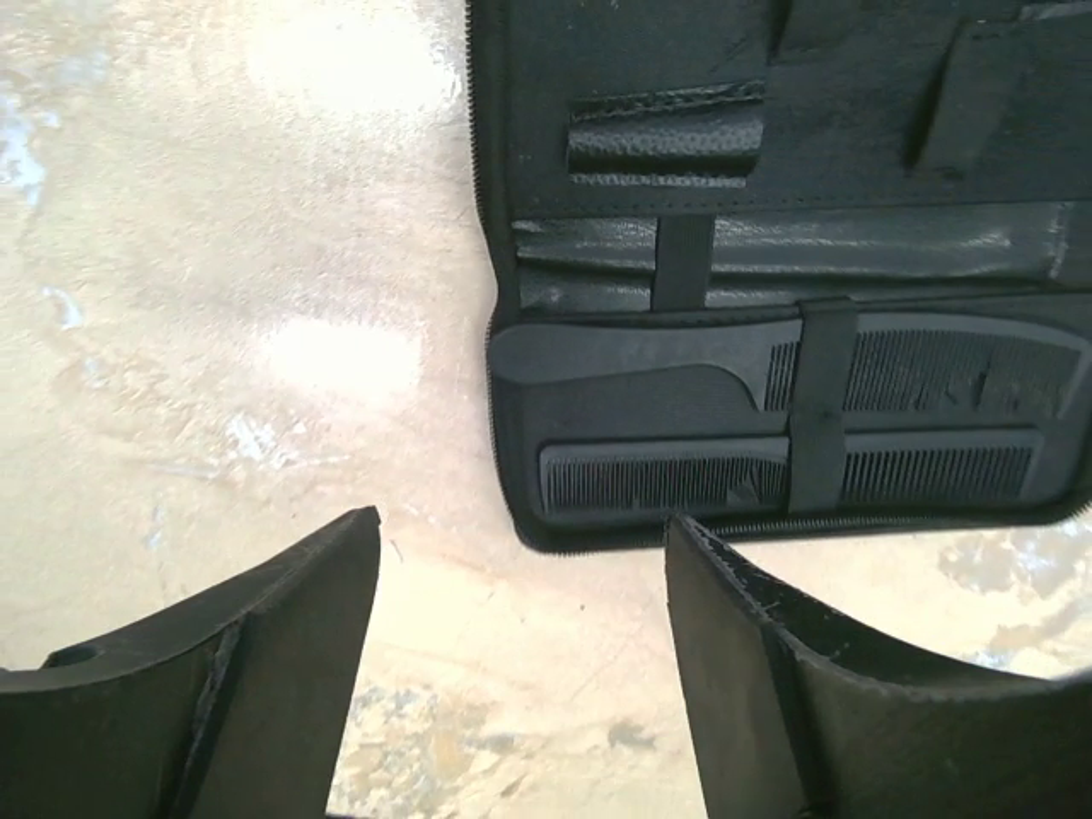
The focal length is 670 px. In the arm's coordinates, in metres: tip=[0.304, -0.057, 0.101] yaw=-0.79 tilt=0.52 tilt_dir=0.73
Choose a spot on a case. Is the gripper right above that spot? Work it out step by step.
Case: pixel (787, 229)
Spot straight below the gripper: (523, 409)
Error right in the picture ≈ 0.082 m
Error up in the picture ≈ 0.060 m
Picture right, in the arm's axes = (cos(yaw), sin(yaw)) = (cos(-0.79), sin(-0.79)) = (0.704, -0.710)
Picture up, in the arm's axes = (-sin(yaw), cos(yaw)) = (0.710, 0.704)
Move = error right · picture right + error up · picture up = 0.082 · (0.704, -0.710) + 0.060 · (0.710, 0.704) = (0.100, -0.016) m
Target = tip + move = (0.304, -0.057) + (0.100, -0.016) = (0.404, -0.073) m
Length of the move = √(0.100² + (-0.016)²) = 0.101 m
Lined up (within 0.02 m)? 0.101 ≥ 0.02, so no
